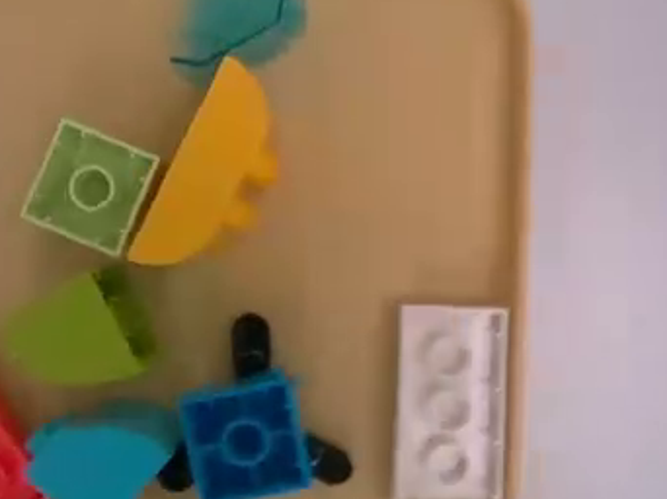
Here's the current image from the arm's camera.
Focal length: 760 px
Query: With pixel x growing to the right, is the x of the yellow curved block at pixel 223,153 minus the x of the light green block at pixel 92,182 negative or positive?
Result: positive
Query: If the hand sits mid-frame, which side of it, right or left, has more room to spare because of the yellow curved block at pixel 223,153?
Result: right
